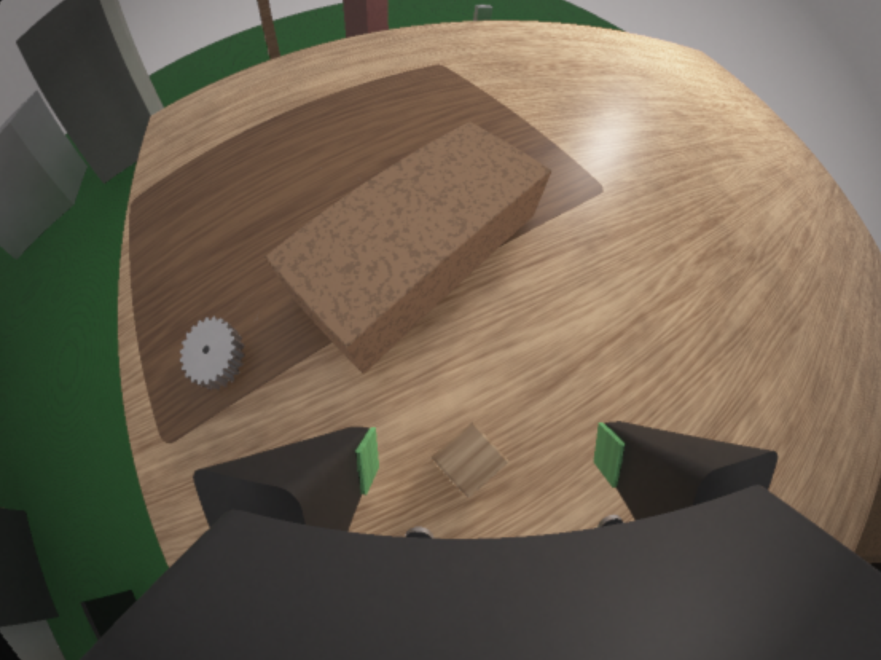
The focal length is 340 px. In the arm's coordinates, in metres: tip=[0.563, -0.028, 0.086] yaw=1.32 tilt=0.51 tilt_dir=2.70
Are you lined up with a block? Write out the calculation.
Block: pixel (469, 459)
Spot straight below the gripper: (464, 454)
Error right in the picture ≈ 0.003 m
Error up in the picture ≈ -0.002 m
Picture right, in the arm's axes = (cos(yaw), sin(yaw)) = (cos(1.32), sin(1.32)) = (0.248, 0.969)
Picture up, in the arm's axes = (-sin(yaw), cos(yaw)) = (-0.969, 0.248)
Move = error right × picture right + error up × picture up = 0.003 × (0.248, 0.969) + (-0.002) × (-0.969, 0.248) = (0.003, 0.002) m
Goal = tip + move = (0.563, -0.028) + (0.003, 0.002) = (0.566, -0.026) m
Distance to move = √(0.003² + 0.002²) = 0.004 m
Lined up (within 0.02 m)? 0.004 < 0.02, so yes
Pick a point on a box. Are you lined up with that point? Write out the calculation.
Box: pixel (408, 239)
Spot straight below the gripper: (464, 454)
Error right in the picture ≈ -0.035 m
Error up in the picture ≈ 0.122 m
Picture right, in the arm's axes = (cos(yaw), sin(yaw)) = (cos(1.32), sin(1.32)) = (0.248, 0.969)
Picture up, in the arm's axes = (-sin(yaw), cos(yaw)) = (-0.969, 0.248)
Move = error right × picture right + error up × picture up = -0.035 × (0.248, 0.969) + 0.122 × (-0.969, 0.248) = (-0.127, -0.004) m
Goal = tip + move = (0.563, -0.028) + (-0.127, -0.004) = (0.436, -0.032) m
Distance to move = √((-0.127)² + (-0.004)²) = 0.127 m
Lined up (within 0.02 m)? 0.127 ≥ 0.02, so no
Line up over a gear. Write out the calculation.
Gear: pixel (212, 353)
Spot straight below the gripper: (464, 454)
Error right in the picture ≈ -0.177 m
Error up in the picture ≈ 0.056 m
Picture right, in the arm's axes = (cos(yaw), sin(yaw)) = (cos(1.32), sin(1.32)) = (0.248, 0.969)
Picture up, in the arm's axes = (-sin(yaw), cos(yaw)) = (-0.969, 0.248)
Move = error right × picture right + error up × picture up = -0.177 × (0.248, 0.969) + 0.056 × (-0.969, 0.248) = (-0.098, -0.158) m
Goal = tip + move = (0.563, -0.028) + (-0.098, -0.158) = (0.465, -0.186) m
Distance to move = √((-0.098)² + (-0.158)²) = 0.186 m
Lined up already (within 0.02 m)? 0.186 ≥ 0.02, so no
